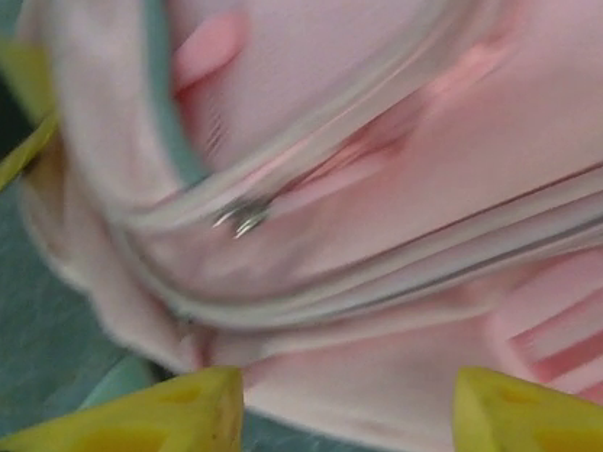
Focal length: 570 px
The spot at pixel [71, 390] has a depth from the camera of 31 centimetres.
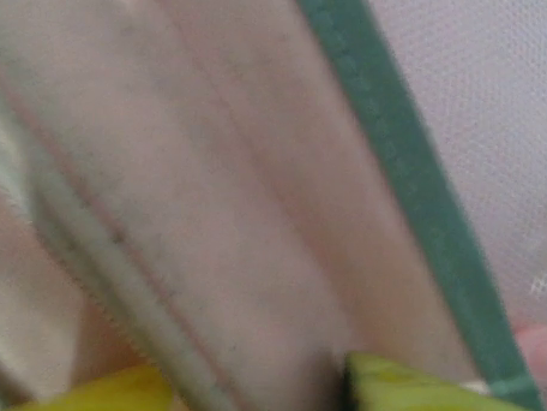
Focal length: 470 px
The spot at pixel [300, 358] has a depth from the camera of 8 centimetres.
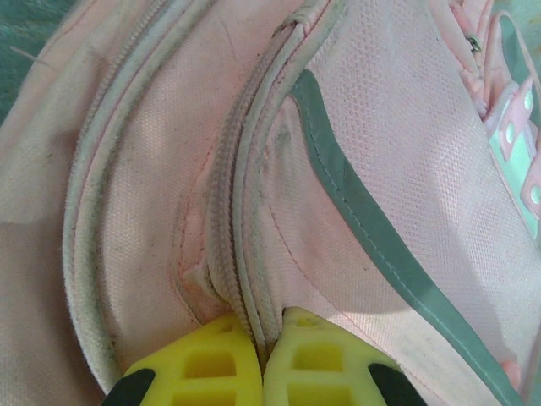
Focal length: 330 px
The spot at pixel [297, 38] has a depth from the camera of 9 centimetres.
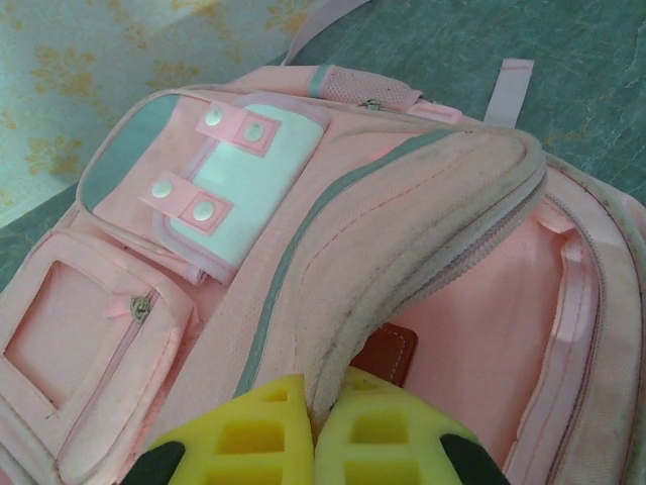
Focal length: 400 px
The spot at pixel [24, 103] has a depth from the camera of 36 centimetres.
